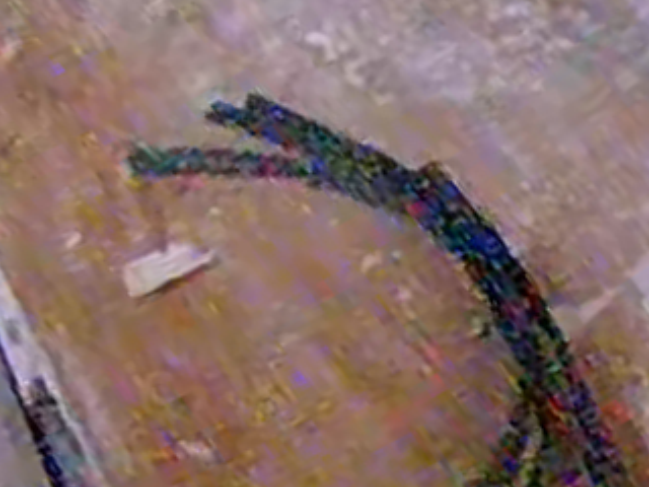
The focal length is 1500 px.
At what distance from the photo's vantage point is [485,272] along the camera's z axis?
54.2 cm

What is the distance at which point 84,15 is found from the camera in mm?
718

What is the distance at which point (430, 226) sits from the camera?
561mm

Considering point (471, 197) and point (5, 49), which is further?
point (5, 49)

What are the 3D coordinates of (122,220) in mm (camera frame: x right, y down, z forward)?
(-77, -9, 586)

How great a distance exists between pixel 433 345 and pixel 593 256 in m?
0.071

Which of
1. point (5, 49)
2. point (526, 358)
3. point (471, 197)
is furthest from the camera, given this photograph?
point (5, 49)

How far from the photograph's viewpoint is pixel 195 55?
674 mm

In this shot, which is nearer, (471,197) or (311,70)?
(471,197)

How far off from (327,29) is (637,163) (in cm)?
16.0

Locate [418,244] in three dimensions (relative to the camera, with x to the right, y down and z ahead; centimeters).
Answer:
(3.5, 0.0, 55.6)

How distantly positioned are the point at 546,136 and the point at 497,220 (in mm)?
54

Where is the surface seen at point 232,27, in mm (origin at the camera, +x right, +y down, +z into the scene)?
(-41, -96, 682)

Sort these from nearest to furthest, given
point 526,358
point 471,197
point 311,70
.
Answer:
point 526,358 → point 471,197 → point 311,70

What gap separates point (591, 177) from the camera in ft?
1.867

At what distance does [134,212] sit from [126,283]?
1.63 inches

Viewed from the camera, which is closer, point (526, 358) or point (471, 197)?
point (526, 358)

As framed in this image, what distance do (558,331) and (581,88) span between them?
13.5 centimetres

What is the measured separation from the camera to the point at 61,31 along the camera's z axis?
71.8 centimetres

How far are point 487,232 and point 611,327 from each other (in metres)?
0.063

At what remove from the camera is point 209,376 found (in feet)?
1.728

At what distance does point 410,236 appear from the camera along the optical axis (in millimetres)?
559

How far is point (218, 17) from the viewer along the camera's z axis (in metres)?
0.685
